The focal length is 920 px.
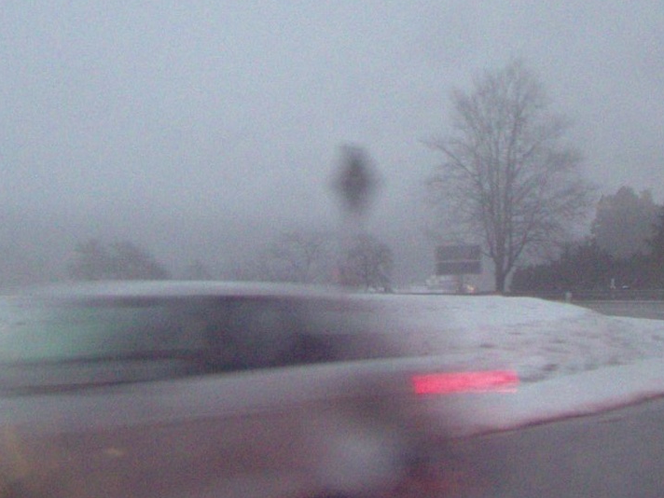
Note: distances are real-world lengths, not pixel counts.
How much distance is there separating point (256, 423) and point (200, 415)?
295mm

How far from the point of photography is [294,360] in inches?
181

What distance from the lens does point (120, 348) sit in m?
3.97

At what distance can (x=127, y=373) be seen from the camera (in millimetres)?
4014

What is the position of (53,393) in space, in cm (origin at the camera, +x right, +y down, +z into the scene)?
(-121, 60, 400)

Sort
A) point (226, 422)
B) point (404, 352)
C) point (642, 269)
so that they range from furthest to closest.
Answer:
1. point (642, 269)
2. point (404, 352)
3. point (226, 422)

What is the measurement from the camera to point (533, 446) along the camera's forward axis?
554 centimetres

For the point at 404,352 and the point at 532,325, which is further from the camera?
the point at 532,325

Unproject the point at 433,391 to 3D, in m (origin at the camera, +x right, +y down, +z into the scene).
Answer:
(0.56, 0.76, 5.05)

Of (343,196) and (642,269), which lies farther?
(642,269)

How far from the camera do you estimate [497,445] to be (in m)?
5.33

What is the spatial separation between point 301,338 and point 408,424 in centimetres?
74

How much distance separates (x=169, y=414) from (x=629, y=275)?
7420cm

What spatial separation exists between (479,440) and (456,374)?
0.42 meters

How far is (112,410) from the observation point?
3.96 m

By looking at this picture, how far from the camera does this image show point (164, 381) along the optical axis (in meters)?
4.20

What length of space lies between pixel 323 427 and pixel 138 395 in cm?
98

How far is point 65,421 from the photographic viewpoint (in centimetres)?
382

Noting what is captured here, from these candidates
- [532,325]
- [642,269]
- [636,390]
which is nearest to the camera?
[636,390]

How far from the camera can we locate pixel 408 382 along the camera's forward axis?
16.4 ft

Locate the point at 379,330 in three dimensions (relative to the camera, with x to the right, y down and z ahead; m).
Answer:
(0.26, 0.42, 4.93)

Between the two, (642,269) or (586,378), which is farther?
(642,269)

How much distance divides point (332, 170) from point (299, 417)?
5.02 metres
